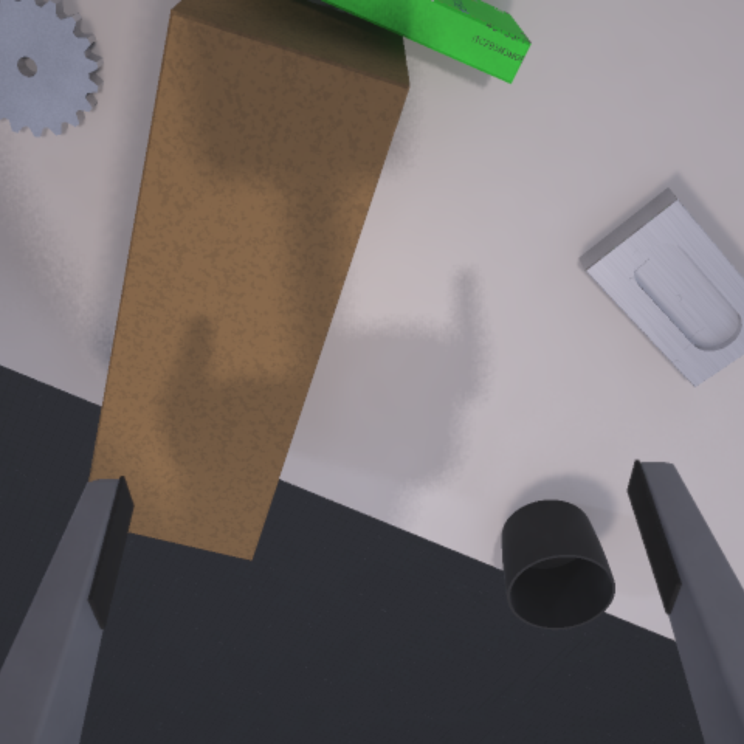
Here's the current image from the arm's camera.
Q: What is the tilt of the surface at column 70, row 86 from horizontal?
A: 0°
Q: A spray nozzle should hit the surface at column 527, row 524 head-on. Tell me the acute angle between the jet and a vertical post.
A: 85°
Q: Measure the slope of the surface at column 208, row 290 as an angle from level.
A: 0°
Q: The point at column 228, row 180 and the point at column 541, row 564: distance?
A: 10 inches
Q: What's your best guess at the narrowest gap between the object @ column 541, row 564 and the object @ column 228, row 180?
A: 5 inches
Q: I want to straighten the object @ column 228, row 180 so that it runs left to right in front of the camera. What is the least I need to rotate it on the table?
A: 72°
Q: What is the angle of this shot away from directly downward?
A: 33°
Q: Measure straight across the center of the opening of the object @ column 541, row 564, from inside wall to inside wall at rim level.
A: 2 inches
